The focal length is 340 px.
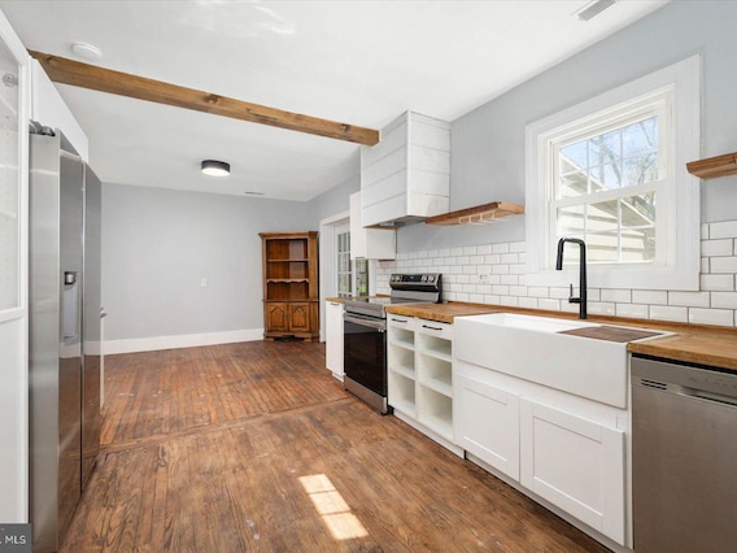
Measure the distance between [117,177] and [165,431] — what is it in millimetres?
3968

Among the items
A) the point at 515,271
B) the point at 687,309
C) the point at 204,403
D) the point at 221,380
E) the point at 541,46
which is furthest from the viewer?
the point at 221,380

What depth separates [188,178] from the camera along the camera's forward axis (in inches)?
191

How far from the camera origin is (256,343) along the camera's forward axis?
19.0 feet

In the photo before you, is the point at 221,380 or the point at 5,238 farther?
the point at 221,380

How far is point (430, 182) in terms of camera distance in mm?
3156

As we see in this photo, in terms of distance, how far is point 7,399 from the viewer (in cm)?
125

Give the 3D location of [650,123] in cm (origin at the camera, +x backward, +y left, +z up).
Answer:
(-199, -161, 87)

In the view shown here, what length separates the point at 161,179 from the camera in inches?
193

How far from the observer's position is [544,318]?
7.32ft

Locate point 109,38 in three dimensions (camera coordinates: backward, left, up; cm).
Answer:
(-199, 156, 144)

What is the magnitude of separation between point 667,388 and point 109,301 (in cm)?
621

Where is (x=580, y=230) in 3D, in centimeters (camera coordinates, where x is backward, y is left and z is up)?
(-232, -142, 31)

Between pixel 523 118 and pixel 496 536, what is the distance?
8.63 ft

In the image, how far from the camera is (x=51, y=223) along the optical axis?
1422 mm

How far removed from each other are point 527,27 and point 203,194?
5214mm

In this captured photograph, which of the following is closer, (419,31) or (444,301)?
(419,31)

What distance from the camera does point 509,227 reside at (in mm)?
2683

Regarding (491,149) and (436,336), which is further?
(491,149)

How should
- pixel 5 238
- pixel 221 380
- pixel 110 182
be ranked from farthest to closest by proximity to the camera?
pixel 110 182 → pixel 221 380 → pixel 5 238

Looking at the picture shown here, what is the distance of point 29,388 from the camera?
1.40 meters

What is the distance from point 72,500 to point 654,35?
384 centimetres

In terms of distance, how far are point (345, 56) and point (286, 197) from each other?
4237 mm
